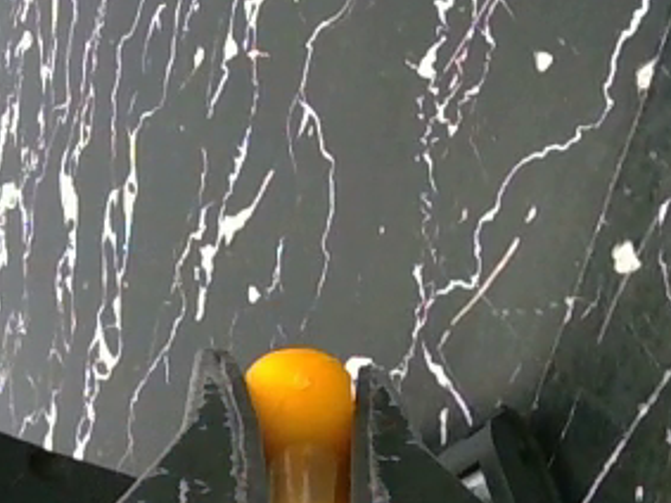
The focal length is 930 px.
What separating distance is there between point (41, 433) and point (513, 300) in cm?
29.4

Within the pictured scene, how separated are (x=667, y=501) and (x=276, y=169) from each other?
0.154 m

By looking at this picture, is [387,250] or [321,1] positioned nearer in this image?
[387,250]

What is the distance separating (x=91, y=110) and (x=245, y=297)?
148 millimetres

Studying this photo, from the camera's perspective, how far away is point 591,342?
0.191 meters

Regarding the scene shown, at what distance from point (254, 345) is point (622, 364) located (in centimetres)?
13.4

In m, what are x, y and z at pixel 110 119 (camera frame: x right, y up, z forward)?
(-0.092, 0.054, 0.383)

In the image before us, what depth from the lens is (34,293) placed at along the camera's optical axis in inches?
17.58

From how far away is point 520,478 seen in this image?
19.5 cm

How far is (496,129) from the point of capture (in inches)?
8.45

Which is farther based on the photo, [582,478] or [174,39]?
[174,39]

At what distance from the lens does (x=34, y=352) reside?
1.456ft

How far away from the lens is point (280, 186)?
0.282m

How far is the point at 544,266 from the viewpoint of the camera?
7.95 inches

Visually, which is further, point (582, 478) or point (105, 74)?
point (105, 74)

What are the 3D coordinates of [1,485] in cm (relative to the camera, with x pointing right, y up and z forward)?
(-7.4, -5.2, 20.4)

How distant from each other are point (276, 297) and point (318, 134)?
0.051m

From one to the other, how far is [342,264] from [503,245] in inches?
2.32

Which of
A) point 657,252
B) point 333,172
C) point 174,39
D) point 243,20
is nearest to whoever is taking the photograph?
point 657,252

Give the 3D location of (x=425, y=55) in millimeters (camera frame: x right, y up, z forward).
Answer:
(23, 49, 234)

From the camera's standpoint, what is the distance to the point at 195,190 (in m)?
0.324

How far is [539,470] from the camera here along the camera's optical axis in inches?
7.80

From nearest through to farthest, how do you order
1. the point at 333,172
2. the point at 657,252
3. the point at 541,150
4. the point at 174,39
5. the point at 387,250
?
the point at 657,252
the point at 541,150
the point at 387,250
the point at 333,172
the point at 174,39
